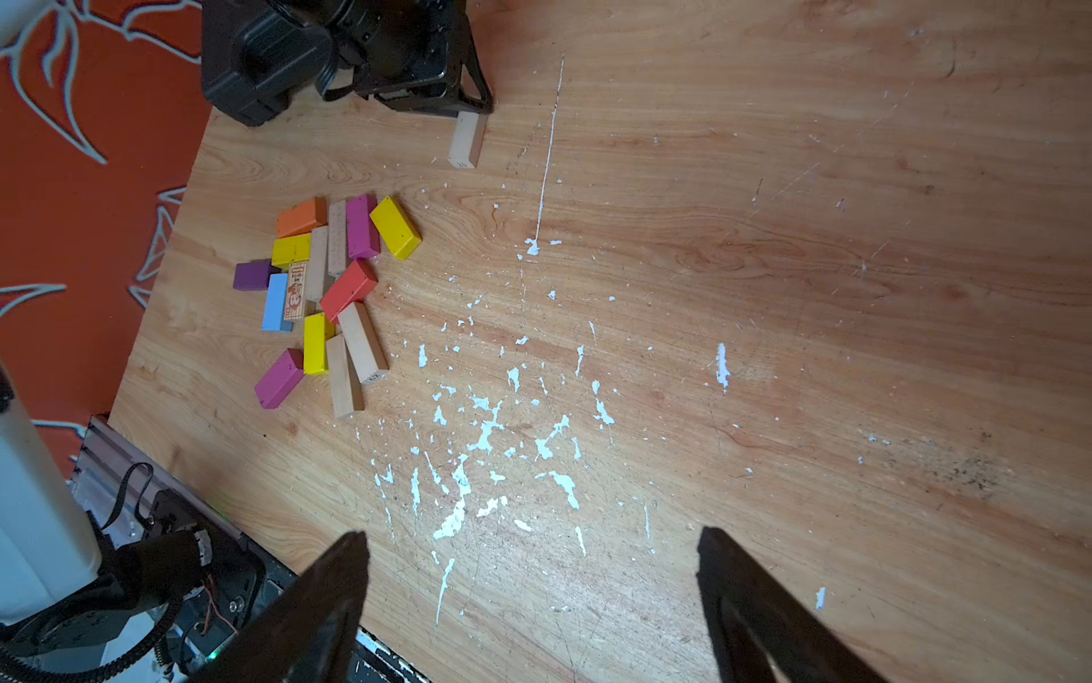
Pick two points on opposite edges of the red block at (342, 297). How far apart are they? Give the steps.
Actual size ≈ 6.7 cm
Opposite edges: (326, 317), (370, 266)
Size in the image = sqrt((370 - 326)^2 + (317 - 266)^2) = 67 px
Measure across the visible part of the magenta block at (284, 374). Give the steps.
Actual size ≈ 6.8 cm
Opposite edges: (260, 403), (302, 354)
Size in the image = sqrt((302 - 260)^2 + (403 - 354)^2) = 65 px
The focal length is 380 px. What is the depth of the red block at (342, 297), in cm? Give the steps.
Distance from the camera = focal length * actual size / size in the image = 380 * 6.7 / 67 = 38.0 cm
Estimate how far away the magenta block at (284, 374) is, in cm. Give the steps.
Distance from the camera = focal length * actual size / size in the image = 380 * 6.8 / 65 = 39.8 cm
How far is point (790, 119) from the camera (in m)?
0.278
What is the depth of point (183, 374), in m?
0.491
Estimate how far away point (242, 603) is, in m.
0.383
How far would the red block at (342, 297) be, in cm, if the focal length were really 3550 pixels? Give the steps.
Distance from the camera = focal length * actual size / size in the image = 3550 * 6.7 / 67 = 355.0 cm
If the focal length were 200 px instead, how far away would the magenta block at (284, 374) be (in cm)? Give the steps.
Distance from the camera = focal length * actual size / size in the image = 200 * 6.8 / 65 = 20.9 cm
